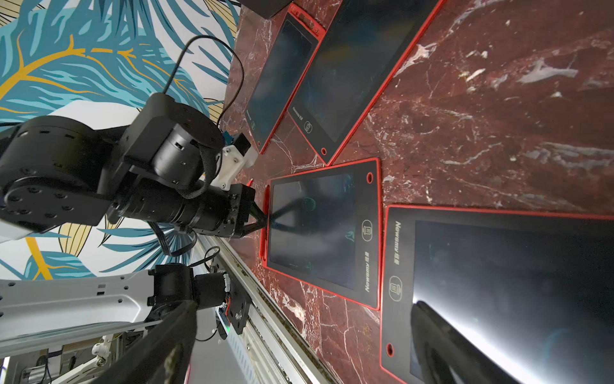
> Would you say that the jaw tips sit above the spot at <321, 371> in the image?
yes
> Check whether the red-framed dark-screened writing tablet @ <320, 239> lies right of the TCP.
yes
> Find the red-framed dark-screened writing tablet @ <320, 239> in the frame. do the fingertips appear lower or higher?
lower
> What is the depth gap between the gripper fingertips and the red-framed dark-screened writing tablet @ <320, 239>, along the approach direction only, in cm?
16.0
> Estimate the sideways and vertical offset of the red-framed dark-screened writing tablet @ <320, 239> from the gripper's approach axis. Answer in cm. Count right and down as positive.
(2.3, 9.0)
